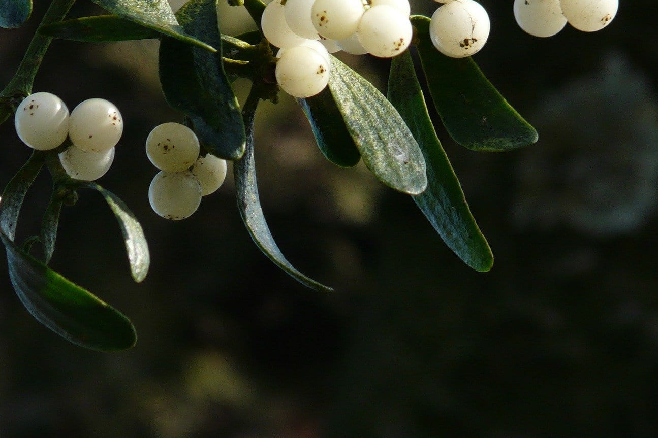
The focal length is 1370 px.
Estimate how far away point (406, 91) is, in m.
0.215
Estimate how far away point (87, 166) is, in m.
0.203
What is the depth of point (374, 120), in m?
0.192
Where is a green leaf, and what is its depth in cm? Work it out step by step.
Position in the image: (437, 173)
Opposite edges: (394, 58), (474, 268)
Span in pixels = √((474 − 394)² + (268 − 58)²) = 225 px
Physical span ≈ 3.4 cm
Distance = focal length × physical span / span in pixels = 1370 × 3.4 / 225 = 20.7 cm
